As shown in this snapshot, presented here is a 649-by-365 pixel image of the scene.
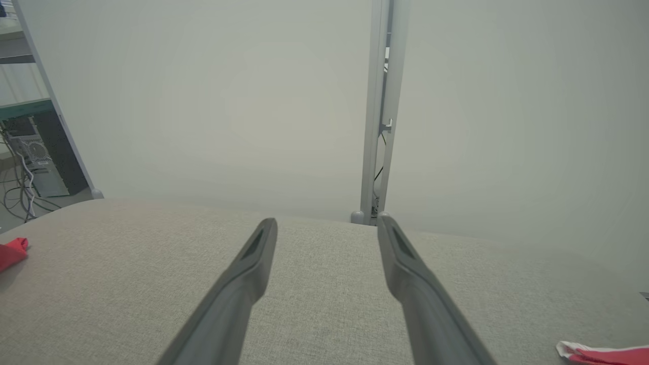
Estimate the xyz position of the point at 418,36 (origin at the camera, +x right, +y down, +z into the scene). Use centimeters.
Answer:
(19.7, -35.0, 51.8)

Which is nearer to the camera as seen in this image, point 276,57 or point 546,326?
point 546,326

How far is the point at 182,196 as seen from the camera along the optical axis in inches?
33.11

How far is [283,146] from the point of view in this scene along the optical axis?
69.3 centimetres

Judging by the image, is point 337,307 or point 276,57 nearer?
point 337,307

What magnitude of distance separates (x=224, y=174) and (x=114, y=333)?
0.58 meters

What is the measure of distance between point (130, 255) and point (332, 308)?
302 mm

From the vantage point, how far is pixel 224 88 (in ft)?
2.13

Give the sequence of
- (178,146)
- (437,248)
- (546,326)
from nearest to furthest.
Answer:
(546,326)
(437,248)
(178,146)

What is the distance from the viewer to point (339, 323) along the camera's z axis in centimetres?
25.6

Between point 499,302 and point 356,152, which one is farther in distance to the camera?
point 356,152

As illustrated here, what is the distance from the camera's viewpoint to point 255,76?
621mm

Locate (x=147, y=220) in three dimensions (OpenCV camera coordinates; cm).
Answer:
(-32.4, 3.4, 45.3)

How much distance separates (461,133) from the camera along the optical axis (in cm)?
58.5

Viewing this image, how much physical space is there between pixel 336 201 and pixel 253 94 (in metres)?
0.36

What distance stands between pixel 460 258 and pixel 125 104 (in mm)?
934

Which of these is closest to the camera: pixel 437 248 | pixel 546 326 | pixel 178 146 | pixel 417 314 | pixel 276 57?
pixel 417 314

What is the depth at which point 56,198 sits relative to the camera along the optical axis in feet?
4.50

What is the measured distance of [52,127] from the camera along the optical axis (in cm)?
130.5

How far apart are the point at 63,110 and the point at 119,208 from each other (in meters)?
0.57

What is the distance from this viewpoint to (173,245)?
377mm

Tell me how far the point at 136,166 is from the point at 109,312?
2.346 ft

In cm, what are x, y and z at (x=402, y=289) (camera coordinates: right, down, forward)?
(2.5, 2.8, 8.0)
